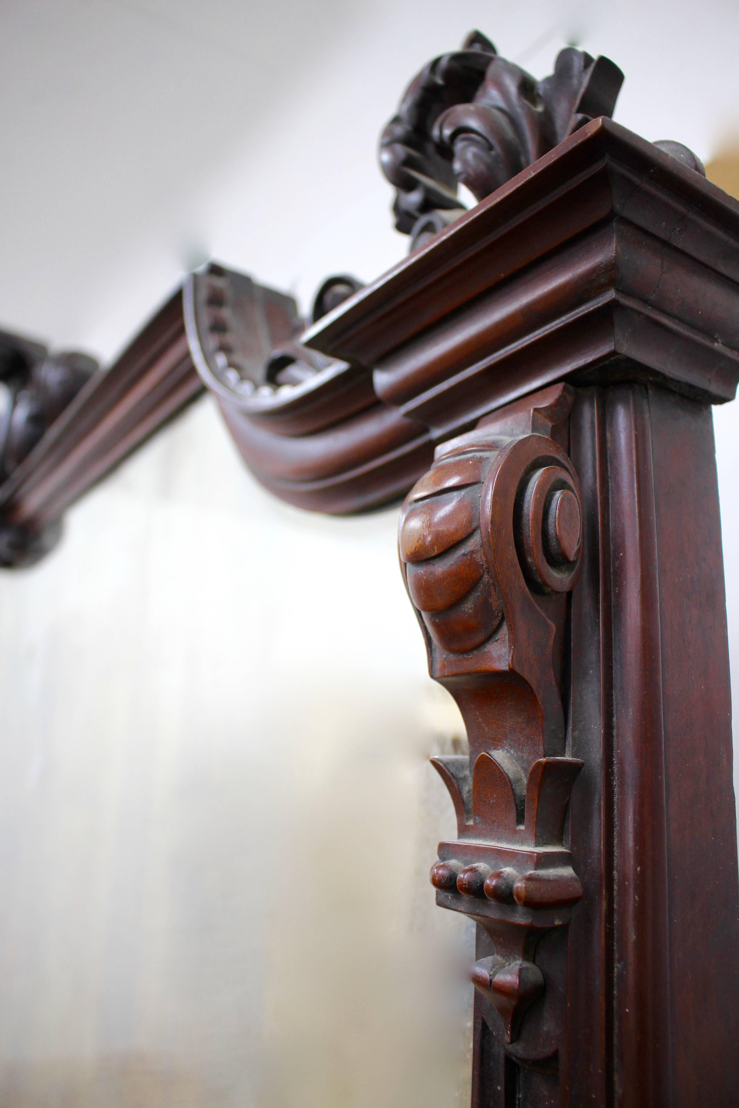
How long is the small carved bead row in reality? Best guess, 0.059 m.
What's the range from the camera to the carved finial @ (482, 126)? 0.561 m, roughly.
